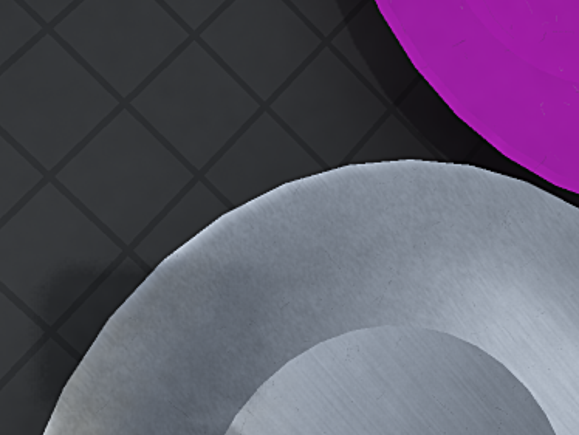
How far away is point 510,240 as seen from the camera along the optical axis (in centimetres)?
18.5

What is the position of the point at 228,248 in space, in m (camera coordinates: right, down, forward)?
(-0.014, 0.007, 0.156)

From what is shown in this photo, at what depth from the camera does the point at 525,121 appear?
0.190 meters

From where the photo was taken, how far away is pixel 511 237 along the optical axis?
0.607ft

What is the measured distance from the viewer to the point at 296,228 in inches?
6.46

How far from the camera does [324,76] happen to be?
19.0cm

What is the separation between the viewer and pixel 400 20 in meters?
0.171

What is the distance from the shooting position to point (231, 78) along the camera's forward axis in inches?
7.13

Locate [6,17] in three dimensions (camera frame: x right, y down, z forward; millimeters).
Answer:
(-69, -49, 163)

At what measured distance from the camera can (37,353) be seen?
160mm

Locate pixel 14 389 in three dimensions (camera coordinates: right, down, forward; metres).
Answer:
(-0.063, 0.040, 0.158)

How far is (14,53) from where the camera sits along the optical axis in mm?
163
